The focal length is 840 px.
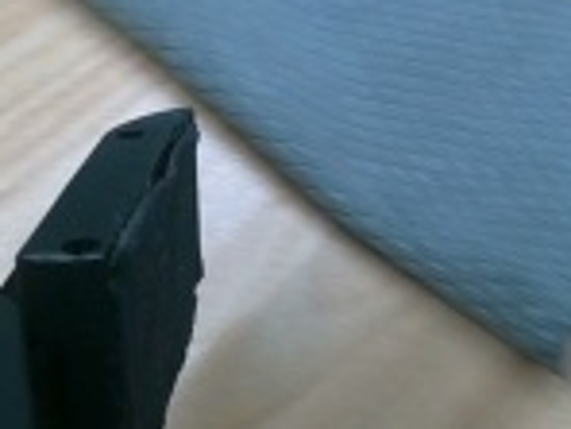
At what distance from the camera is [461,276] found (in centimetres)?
12.5

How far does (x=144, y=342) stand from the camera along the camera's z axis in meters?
0.077

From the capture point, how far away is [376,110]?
13.7 centimetres

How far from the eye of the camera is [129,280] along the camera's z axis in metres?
0.072

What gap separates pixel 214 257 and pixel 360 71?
0.133 feet

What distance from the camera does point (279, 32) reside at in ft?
0.473

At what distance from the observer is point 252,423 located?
0.117 meters

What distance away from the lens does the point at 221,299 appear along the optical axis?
4.88 inches

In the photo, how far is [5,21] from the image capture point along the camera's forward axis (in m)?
0.146

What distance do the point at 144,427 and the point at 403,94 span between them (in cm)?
7.9

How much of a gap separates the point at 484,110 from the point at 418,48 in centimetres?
1.6

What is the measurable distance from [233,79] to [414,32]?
33 mm

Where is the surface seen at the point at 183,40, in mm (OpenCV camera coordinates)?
(-18, -30, 143)

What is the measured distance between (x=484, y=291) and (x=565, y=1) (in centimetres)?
6.0

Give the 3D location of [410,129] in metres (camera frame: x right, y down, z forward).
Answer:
(0.021, -0.014, 0.136)

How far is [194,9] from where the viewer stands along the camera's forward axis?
5.76 inches

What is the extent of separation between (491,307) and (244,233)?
0.125 ft

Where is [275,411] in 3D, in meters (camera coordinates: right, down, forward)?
(-0.001, 0.026, 0.117)
